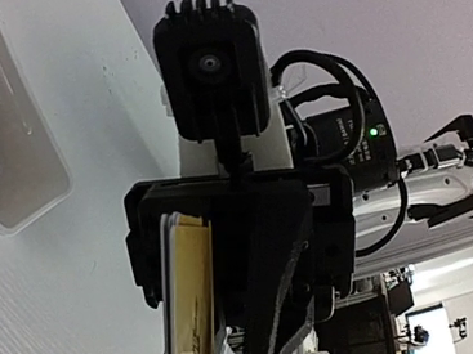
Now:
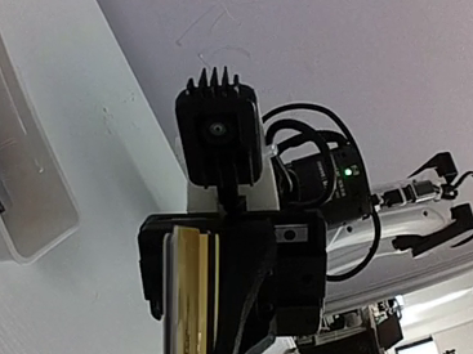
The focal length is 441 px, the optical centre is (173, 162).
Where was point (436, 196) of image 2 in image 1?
[459, 162]
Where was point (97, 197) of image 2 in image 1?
[95, 160]
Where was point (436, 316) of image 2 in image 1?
[446, 282]
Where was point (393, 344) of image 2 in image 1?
[404, 310]
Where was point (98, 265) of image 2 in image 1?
[96, 233]
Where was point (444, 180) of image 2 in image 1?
[466, 145]
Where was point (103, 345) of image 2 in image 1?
[102, 318]
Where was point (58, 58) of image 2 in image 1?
[53, 15]
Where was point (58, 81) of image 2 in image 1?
[53, 39]
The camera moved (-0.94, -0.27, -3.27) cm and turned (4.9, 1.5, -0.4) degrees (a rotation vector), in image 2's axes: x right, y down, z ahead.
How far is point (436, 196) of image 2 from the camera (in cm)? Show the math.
In image 1: (459, 162)
Lens distortion: too large to triangulate
Depth by eye ~ 39.5 cm
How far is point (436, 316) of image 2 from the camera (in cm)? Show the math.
In image 1: (446, 282)
Lens distortion: too large to triangulate
Depth by eye ~ 459.0 cm
